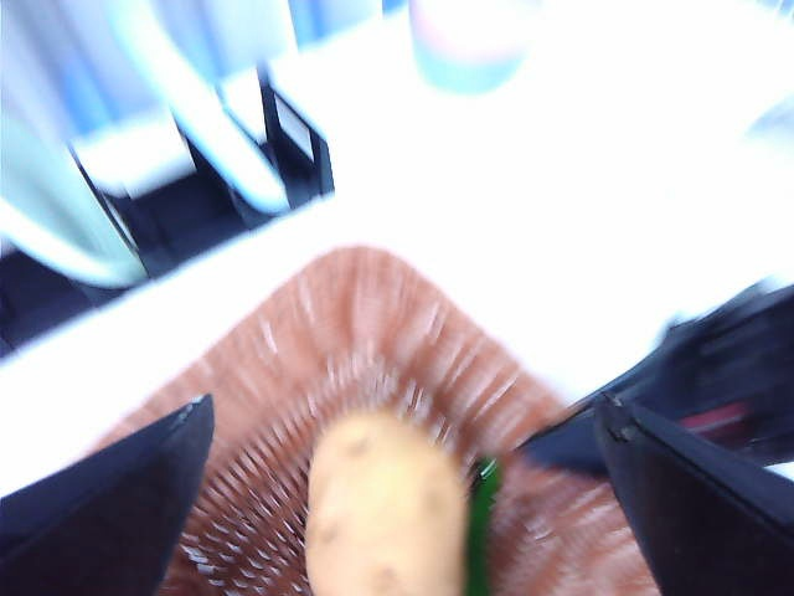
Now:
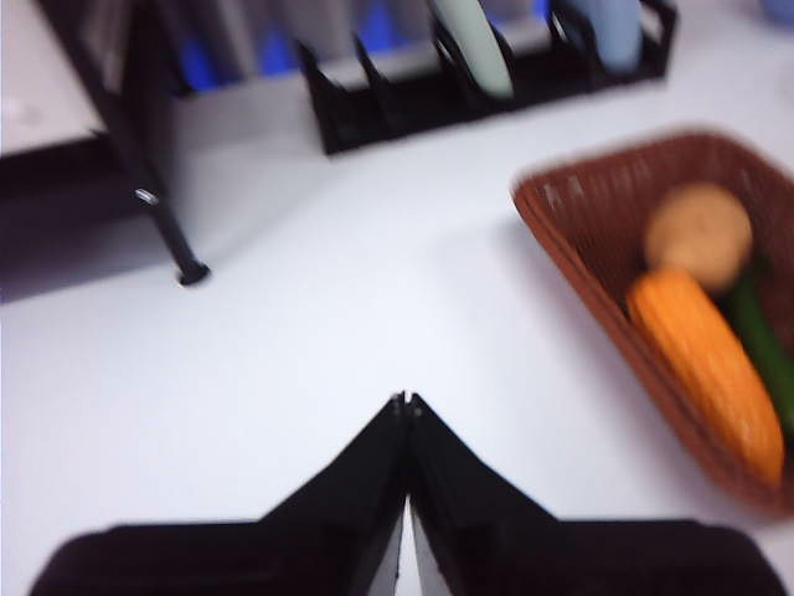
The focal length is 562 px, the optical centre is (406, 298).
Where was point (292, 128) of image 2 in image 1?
out of view
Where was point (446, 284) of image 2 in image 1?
out of view
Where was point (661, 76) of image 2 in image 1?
[323, 192]
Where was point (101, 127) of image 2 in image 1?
out of view
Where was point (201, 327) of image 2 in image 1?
out of view
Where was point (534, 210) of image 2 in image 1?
hidden
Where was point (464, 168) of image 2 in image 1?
[96, 383]
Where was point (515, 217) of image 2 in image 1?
hidden
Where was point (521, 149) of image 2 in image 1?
[170, 333]
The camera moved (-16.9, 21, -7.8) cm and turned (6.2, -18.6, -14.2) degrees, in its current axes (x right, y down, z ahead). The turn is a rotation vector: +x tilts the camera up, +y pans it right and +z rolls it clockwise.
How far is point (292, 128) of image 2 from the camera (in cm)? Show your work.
Same point in image 1: out of view, so can't triangulate
Estimated depth ≈ 67.1 cm
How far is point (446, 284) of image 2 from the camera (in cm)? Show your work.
Same point in image 1: out of view, so can't triangulate
Estimated depth ≈ 47.0 cm
